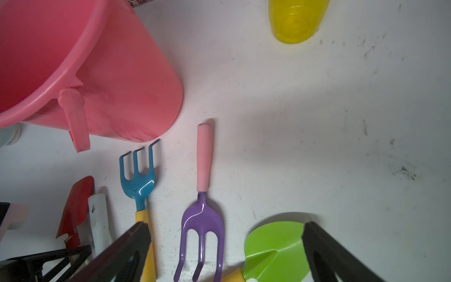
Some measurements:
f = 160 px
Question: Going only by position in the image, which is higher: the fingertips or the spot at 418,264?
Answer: The fingertips

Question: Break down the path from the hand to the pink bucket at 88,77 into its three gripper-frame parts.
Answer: 12.7 centimeters left; 7.0 centimeters up; 8.9 centimeters forward

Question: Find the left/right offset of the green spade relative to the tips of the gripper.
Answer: 6.5 centimeters right

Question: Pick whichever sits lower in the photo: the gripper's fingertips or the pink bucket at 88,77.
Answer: The gripper's fingertips

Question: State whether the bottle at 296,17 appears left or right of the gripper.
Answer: Right

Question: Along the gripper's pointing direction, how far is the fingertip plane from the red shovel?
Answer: 13.8 centimeters

